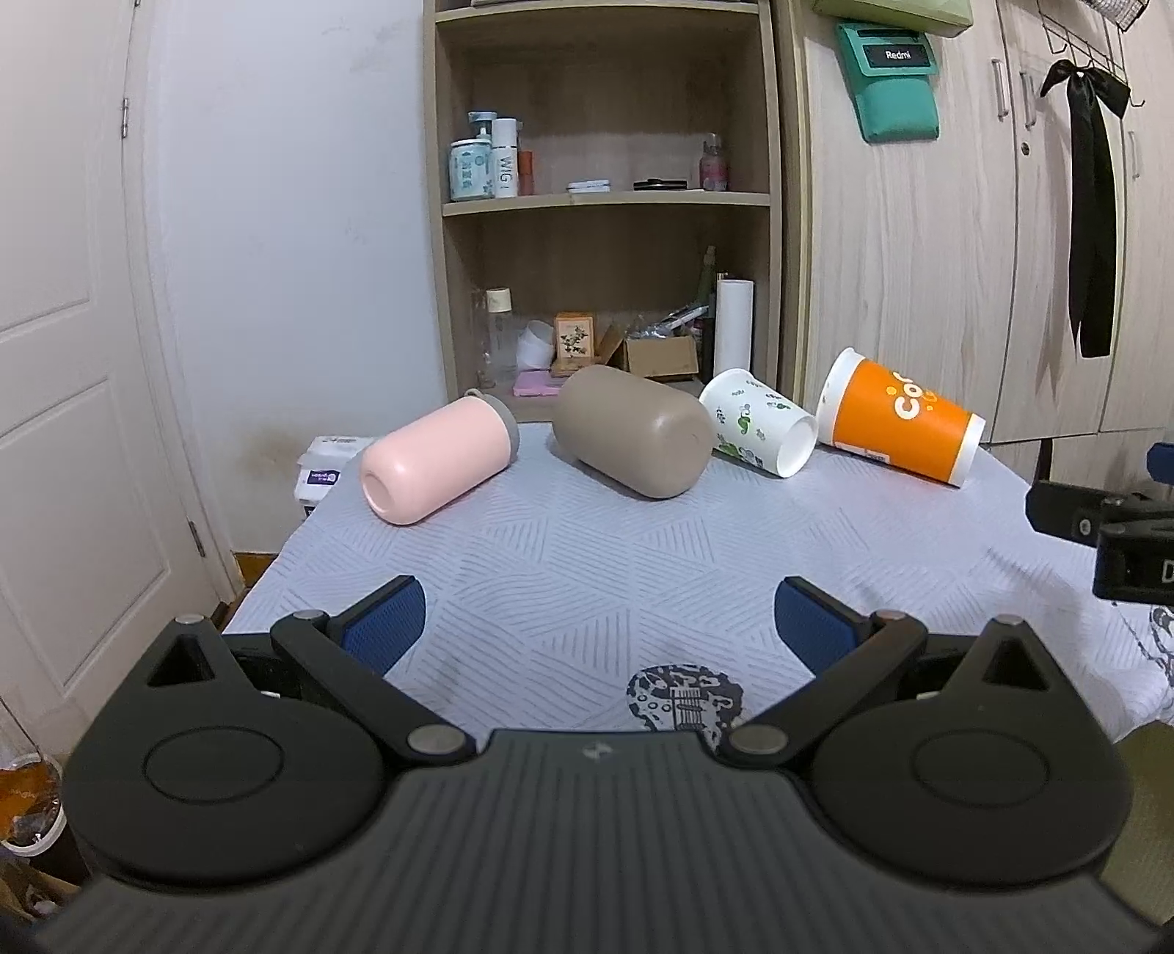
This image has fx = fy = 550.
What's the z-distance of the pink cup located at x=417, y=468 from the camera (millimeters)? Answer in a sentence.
The estimated depth of the pink cup located at x=417, y=468 from the camera is 342 millimeters.
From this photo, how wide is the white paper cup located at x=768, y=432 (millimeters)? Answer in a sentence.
A gripper closing on the white paper cup located at x=768, y=432 needs an opening of about 59 millimeters.
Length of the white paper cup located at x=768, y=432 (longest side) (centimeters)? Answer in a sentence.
The span of the white paper cup located at x=768, y=432 along its longest direction is 9.8 centimeters.
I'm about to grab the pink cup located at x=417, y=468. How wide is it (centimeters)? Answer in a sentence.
The pink cup located at x=417, y=468 has a width of 6.0 centimeters.
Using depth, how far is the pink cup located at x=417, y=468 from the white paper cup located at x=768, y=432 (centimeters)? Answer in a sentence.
The distance from the pink cup located at x=417, y=468 to the white paper cup located at x=768, y=432 is 24.6 centimeters.
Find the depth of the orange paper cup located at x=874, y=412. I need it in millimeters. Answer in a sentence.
From the lens, the orange paper cup located at x=874, y=412 is about 391 millimeters away.
